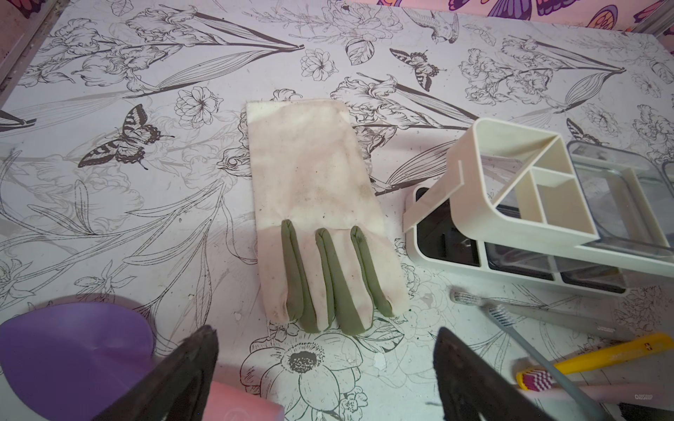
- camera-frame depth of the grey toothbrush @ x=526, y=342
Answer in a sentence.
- The photo places the grey toothbrush @ x=526, y=342 at a depth of 0.223 metres.
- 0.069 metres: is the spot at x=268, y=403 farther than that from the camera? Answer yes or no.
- Yes
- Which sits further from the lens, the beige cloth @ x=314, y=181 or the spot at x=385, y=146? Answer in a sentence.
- For the spot at x=385, y=146 versus the beige cloth @ x=314, y=181, the deeper object is the spot at x=385, y=146.
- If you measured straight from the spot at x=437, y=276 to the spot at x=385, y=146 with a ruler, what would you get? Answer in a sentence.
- The estimated distance from the spot at x=385, y=146 to the spot at x=437, y=276 is 0.155 metres.
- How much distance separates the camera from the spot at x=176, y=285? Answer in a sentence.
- The camera sees the spot at x=176, y=285 at a depth of 0.208 metres.
